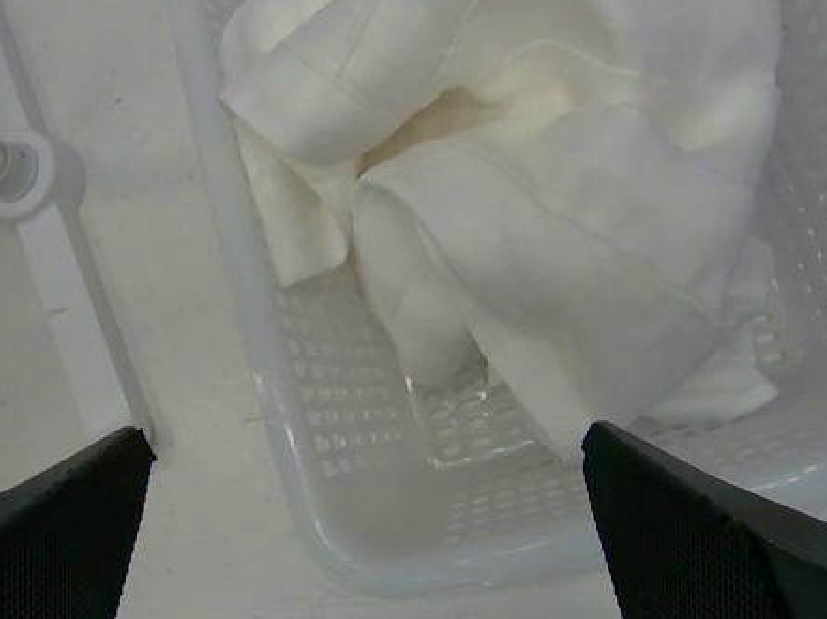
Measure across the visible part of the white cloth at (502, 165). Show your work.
Actual size ≈ 19.2 cm
Edge pixels: (248, 165), (760, 165)
Size in the image = 760 - 248 = 512 px
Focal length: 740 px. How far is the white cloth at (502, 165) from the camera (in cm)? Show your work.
Distance from the camera = focal length · actual size / size in the image = 740 · 19.2 / 512 = 27.8 cm
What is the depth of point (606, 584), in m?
0.346
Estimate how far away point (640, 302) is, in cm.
23.8
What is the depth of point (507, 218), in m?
0.252
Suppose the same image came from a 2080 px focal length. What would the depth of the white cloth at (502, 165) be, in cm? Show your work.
Distance from the camera = focal length · actual size / size in the image = 2080 · 19.2 / 512 = 78.0 cm
